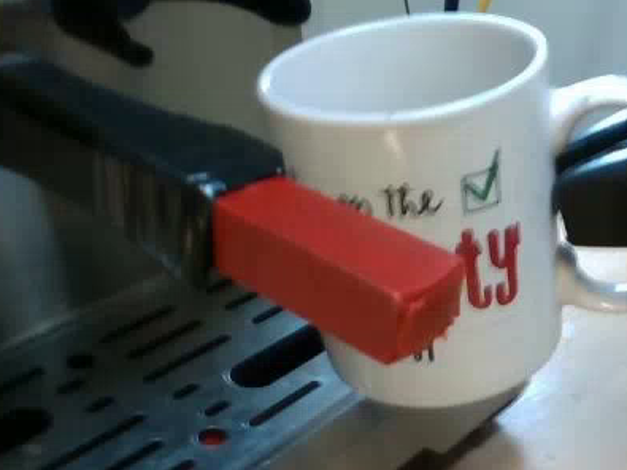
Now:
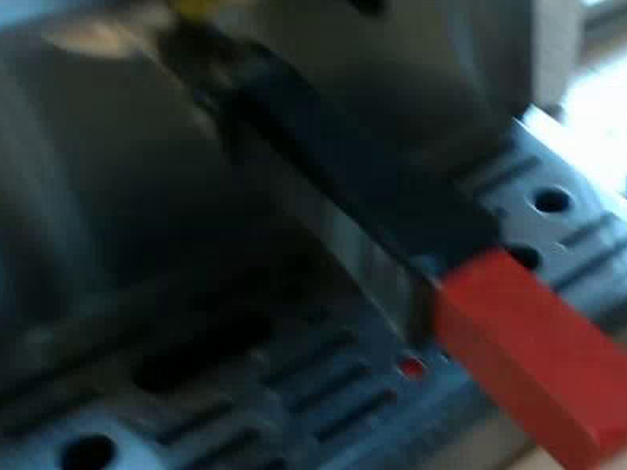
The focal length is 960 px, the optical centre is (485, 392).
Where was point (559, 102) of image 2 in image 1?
hidden
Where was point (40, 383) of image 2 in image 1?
out of view
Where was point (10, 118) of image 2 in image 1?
out of view
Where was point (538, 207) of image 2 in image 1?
hidden
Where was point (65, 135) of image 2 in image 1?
out of view
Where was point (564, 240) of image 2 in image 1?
hidden
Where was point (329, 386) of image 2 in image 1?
[116, 466]
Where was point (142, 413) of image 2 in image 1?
out of view
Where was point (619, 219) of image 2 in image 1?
hidden
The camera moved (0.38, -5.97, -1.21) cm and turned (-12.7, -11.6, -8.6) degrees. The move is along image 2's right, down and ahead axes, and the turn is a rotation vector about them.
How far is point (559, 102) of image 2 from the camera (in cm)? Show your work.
Match in image 1: hidden, so can't triangulate
Estimated depth: about 56.8 cm
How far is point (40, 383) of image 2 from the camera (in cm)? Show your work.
Match in image 1: out of view, so can't triangulate
Estimated depth: about 33.2 cm
